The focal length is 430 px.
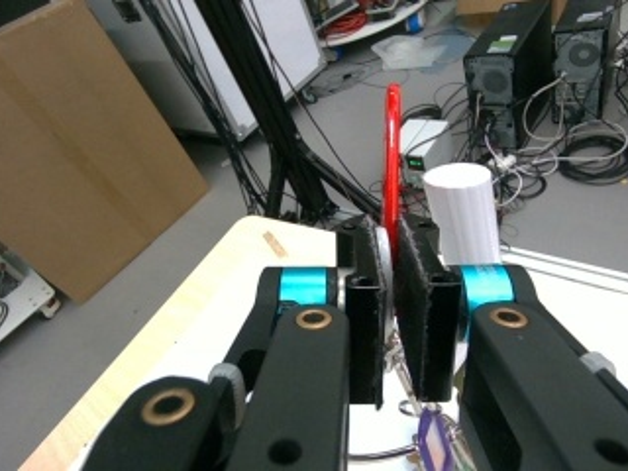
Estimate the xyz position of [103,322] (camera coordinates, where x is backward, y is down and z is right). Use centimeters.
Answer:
(-158.5, 31.6, -76.0)

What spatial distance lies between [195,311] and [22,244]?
1280mm

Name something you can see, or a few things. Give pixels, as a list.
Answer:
- thin red clip (391, 148)
- purple tag (434, 434)

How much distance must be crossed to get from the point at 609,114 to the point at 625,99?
0.080 m

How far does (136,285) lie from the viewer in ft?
5.487

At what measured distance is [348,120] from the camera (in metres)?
1.999

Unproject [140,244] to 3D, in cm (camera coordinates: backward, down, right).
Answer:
(-181.4, 3.6, -71.8)

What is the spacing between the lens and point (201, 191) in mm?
1975

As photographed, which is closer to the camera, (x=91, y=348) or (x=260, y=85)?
(x=260, y=85)

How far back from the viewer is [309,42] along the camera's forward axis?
7.308ft

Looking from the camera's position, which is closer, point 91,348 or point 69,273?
point 91,348

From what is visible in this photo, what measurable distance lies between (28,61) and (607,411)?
174.4 cm

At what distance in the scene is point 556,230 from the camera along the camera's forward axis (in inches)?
45.79

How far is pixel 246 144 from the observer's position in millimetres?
2163

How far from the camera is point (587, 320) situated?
1.148 ft

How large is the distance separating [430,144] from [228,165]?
106.7cm

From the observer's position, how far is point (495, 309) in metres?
0.070

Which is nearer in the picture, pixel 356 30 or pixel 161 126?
pixel 161 126
